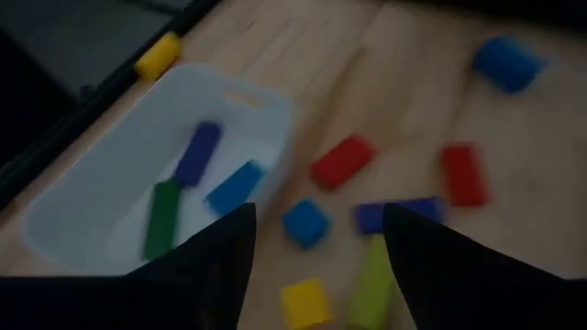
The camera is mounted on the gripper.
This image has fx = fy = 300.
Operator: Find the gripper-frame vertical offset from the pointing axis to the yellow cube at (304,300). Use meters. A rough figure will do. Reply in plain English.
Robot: The gripper's vertical error to the yellow cube at (304,300), expressed in its own frame, is 0.11 m down.
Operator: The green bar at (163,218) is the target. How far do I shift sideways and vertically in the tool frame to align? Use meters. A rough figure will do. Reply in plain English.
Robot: In the gripper's frame, pointing the fingers straight at the green bar at (163,218) calls for a shift of 0.13 m left and 0.08 m down.
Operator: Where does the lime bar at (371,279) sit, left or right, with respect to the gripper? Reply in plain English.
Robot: From the hand's current position, the lime bar at (371,279) is to the right.
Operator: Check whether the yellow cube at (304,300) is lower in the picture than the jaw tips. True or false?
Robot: True.
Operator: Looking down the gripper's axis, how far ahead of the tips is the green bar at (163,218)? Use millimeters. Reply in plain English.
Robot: The axial distance from the jaws to the green bar at (163,218) is 144 mm.
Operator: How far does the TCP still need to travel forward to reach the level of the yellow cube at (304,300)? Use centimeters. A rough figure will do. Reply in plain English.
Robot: Counting only the direction the gripper points, the yellow cube at (304,300) is ahead of the jaw tips by 7 cm.
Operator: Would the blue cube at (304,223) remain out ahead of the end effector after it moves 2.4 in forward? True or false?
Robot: True
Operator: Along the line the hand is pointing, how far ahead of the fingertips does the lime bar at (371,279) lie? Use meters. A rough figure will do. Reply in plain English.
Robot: The axial distance from the jaws to the lime bar at (371,279) is 0.09 m.
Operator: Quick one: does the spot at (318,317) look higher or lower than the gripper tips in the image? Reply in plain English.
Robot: The spot at (318,317) is lower in the image.
